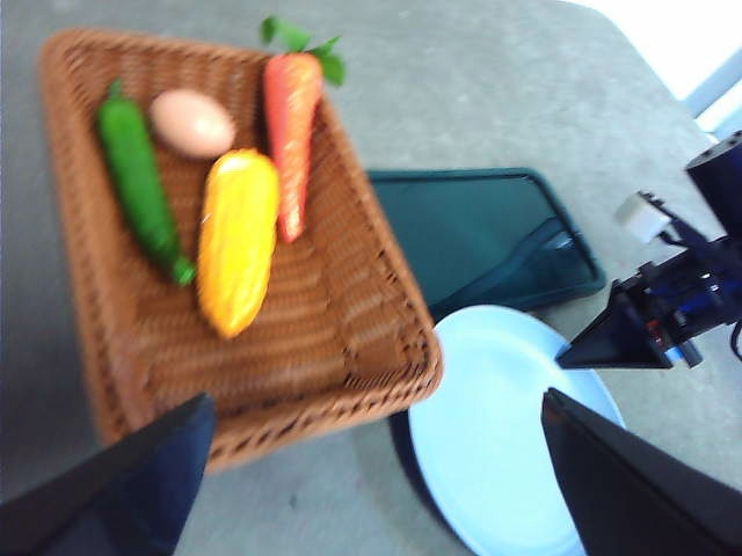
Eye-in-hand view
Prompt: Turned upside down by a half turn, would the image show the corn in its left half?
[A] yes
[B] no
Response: [B] no

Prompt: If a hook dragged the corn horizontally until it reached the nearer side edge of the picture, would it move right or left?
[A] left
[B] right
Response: [A] left

